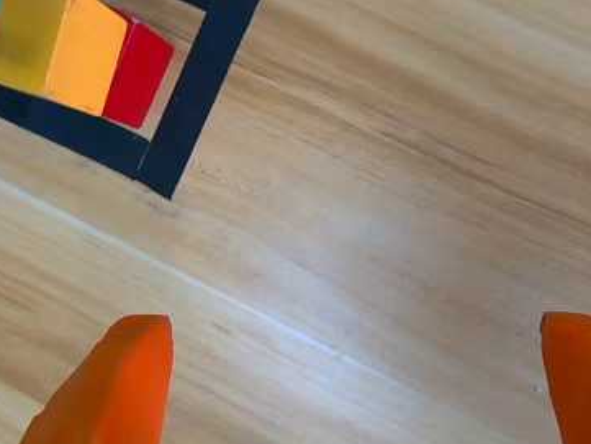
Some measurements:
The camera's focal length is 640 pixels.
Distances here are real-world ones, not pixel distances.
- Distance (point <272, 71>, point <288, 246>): 7.7 cm
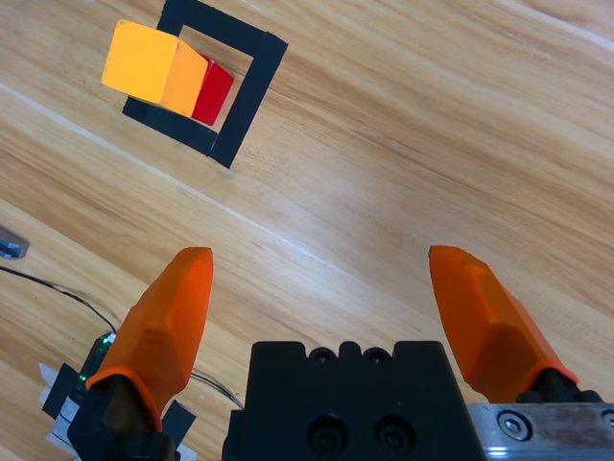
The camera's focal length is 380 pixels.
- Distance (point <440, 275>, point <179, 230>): 23.1 cm
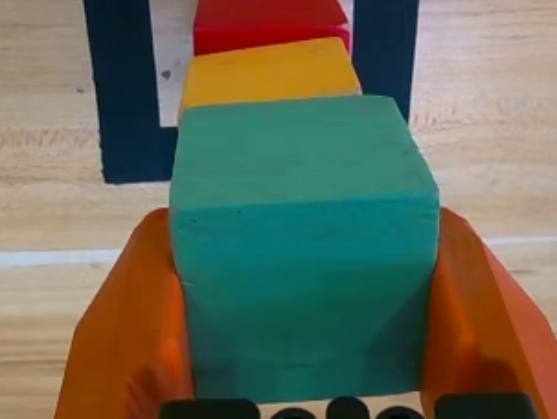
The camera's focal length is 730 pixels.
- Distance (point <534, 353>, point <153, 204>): 17.2 cm
